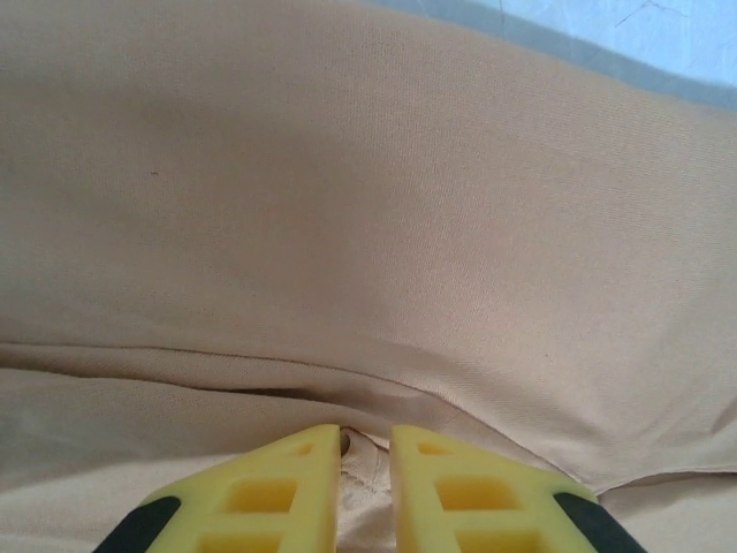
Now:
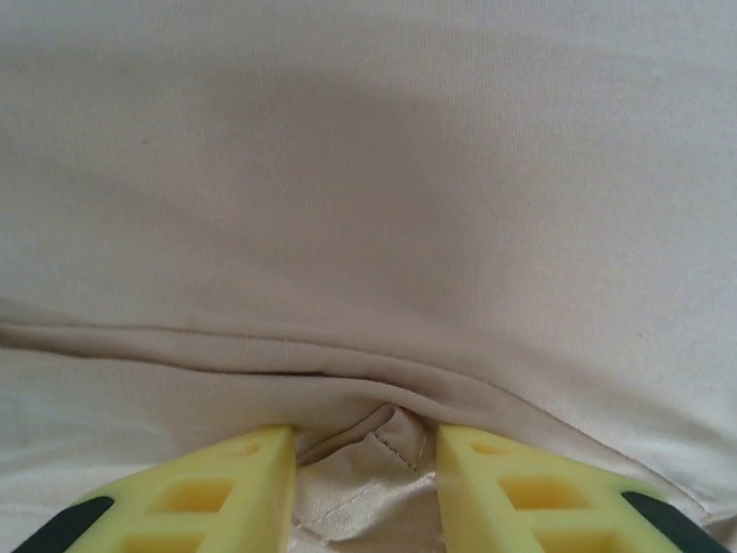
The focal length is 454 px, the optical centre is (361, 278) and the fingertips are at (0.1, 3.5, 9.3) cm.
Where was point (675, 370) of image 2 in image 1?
[569, 382]
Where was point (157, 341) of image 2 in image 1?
[157, 360]
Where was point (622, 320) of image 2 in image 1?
[534, 344]
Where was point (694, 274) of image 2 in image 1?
[585, 309]
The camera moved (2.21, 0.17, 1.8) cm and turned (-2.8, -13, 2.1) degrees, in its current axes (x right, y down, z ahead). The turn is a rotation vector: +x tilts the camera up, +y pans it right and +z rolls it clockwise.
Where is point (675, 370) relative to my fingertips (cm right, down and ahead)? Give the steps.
Same point in image 1: (569, 382)
Lens distortion: small
With the camera's turn undone = (569, 382) rotated by (2.8, 13, -2.1) degrees = (712, 362)
Shift in x = 712 - 675 = 37 px
Pixels from centre = 712 - 361 = 351 px
Depth = (focal length * move right - pixels from centre * move ahead) / shift = (454 * 2.21 - 351 * 1.8) / 37 = (1003.34 - 631.8) / 37 = 371.54 / 37 = 10.0 cm
Right of the camera = (x - centre x) * depth / focal length = (675 - 361) * 10.0 / 454 = 6.9 cm
Down from the camera = (y - centre y) * depth / focal length = (370 - 278) * 10.0 / 454 = 2.0 cm
From the fingertips = (right, down, depth) - fingertips = (6.9, 2.0, 10.0) - (0.1, 3.5, 9.3) = (6.8, -1.5, 0.7) cm
Would the fingertips close on that exact spot? no
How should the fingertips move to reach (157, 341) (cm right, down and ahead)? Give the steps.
Same point in image 1: (157, 360)
Lens distortion: small
With the camera's turn undone = (157, 360) rotated by (2.8, 13, -2.1) degrees = (275, 337)
Shift in x = 275 - 157 = 118 px
Pixels from centre = 275 - 361 = -86 px
Depth = (focal length * move right - pixels from centre * move ahead) / shift = (454 * 2.21 - (-86) * 1.8) / 118 = (1003.34 - (-154.8)) / 118 = 1158.14 / 118 = 9.8 cm
Right of the camera = (x - centre x) * depth / focal length = (157 - 361) * 9.8 / 454 = -4.4 cm
Down from the camera = (y - centre y) * depth / focal length = (341 - 278) * 9.8 / 454 = 1.4 cm
From the fingertips = (right, down, depth) - fingertips = (-4.4, 1.4, 9.8) - (0.1, 3.5, 9.3) = (-4.5, -2.1, 0.5) cm
Would the fingertips close on that exact spot? maybe
